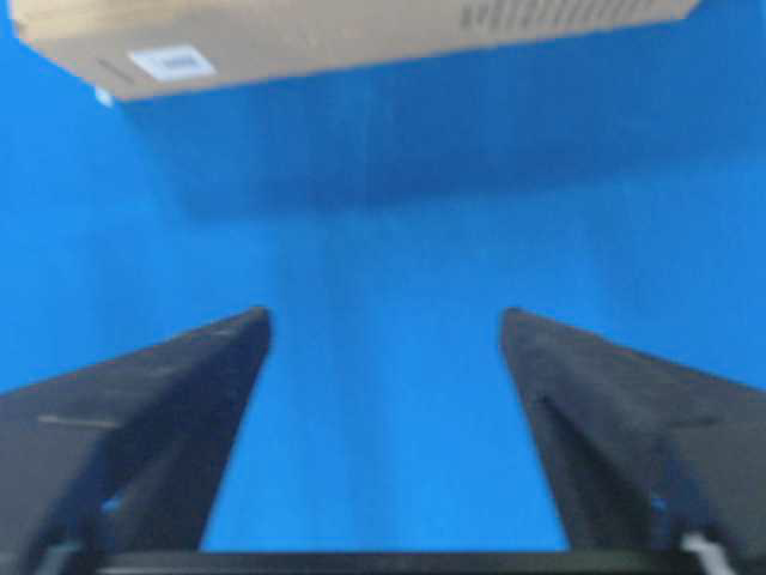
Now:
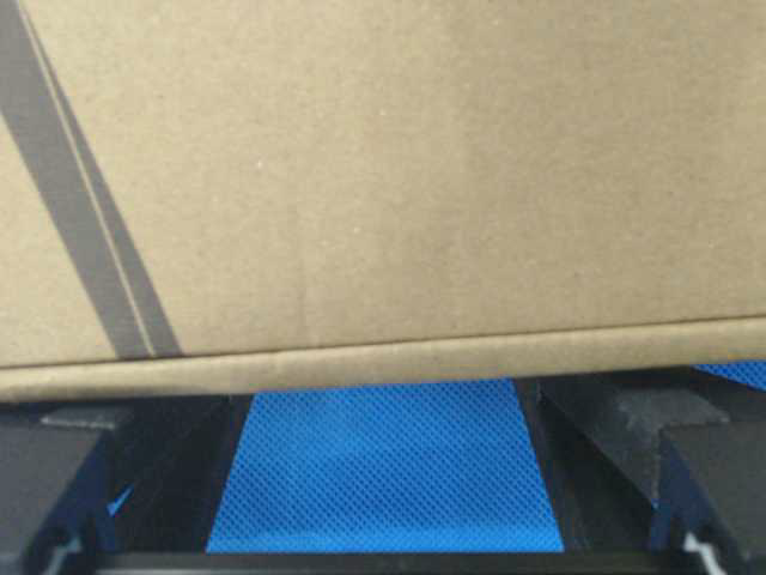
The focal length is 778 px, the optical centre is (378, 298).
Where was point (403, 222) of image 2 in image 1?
out of view
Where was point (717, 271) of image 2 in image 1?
out of view
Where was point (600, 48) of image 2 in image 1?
out of view
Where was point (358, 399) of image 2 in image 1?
[405, 114]
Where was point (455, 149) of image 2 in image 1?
out of view
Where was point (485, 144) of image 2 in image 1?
out of view
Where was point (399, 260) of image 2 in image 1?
out of view
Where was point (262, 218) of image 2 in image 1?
out of view
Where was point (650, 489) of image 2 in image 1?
on the gripper
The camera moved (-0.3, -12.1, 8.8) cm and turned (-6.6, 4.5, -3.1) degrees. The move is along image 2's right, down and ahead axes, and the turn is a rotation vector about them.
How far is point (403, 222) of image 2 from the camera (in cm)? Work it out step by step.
Same point in image 1: out of view, so can't triangulate
Depth by eye ≈ 8.4 cm
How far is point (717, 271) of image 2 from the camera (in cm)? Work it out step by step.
Same point in image 1: out of view, so can't triangulate
Depth by eye ≈ 8.8 cm
